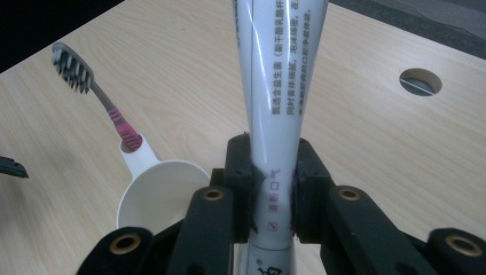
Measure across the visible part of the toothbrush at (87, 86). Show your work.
Actual size ≈ 9.3 cm
Edges: (53, 44), (138, 147)
Size in the image = √((138 − 53)² + (147 − 44)²) = 134 px
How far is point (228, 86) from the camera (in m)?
0.361
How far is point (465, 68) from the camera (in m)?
0.331
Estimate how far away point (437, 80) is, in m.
0.327
